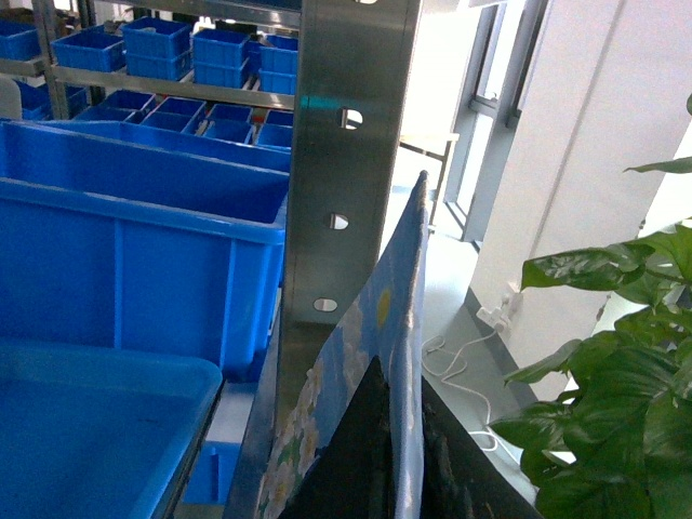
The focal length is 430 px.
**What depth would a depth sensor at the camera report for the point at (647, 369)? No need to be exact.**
Looks like 30 inches.

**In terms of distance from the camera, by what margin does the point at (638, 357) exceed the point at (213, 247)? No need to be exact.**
16 inches more distance.

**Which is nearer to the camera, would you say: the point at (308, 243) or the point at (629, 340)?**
The point at (308, 243) sits closer.

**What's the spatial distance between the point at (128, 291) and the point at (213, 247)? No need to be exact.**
4 inches

